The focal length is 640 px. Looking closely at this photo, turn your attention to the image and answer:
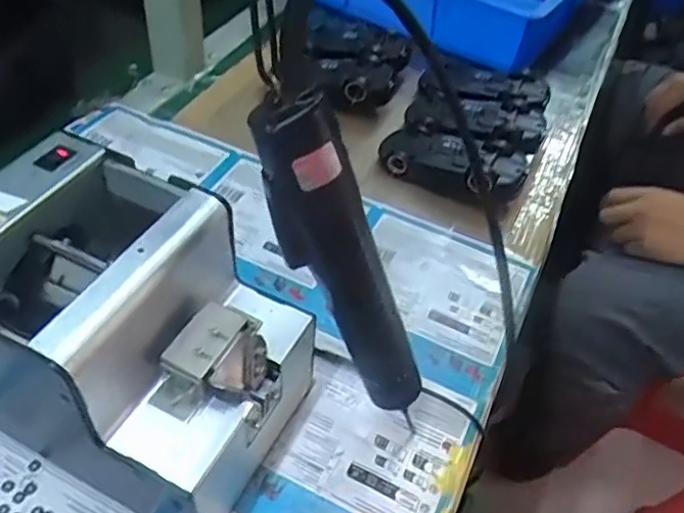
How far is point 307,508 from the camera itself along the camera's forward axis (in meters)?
0.381

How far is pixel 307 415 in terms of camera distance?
0.427m

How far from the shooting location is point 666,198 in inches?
28.12

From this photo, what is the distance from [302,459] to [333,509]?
0.124 feet

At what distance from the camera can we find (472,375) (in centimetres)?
46.1

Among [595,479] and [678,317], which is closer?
[678,317]

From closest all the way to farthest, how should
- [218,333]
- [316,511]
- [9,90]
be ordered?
[218,333] → [316,511] → [9,90]

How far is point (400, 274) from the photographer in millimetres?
524

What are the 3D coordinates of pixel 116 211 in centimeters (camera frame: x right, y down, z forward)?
(-13.6, -2.7, 38.5)

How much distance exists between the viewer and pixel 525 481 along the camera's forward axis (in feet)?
3.861

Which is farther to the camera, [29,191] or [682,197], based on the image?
[682,197]

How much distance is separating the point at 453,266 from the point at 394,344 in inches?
7.40

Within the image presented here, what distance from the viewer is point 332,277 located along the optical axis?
13.02 inches

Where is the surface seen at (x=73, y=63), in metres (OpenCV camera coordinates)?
(-0.277, -0.199, 0.660)

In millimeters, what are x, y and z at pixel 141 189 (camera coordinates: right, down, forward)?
(-117, -39, 375)

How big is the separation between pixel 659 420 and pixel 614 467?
138 mm

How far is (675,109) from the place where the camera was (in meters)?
0.821

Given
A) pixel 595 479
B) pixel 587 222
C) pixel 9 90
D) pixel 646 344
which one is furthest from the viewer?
pixel 595 479

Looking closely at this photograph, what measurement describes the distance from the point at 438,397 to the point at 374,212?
19.1 centimetres

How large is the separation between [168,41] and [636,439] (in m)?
0.962

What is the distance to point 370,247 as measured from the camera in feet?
1.081

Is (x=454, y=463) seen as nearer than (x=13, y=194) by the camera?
No

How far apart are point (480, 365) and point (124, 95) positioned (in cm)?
47.0
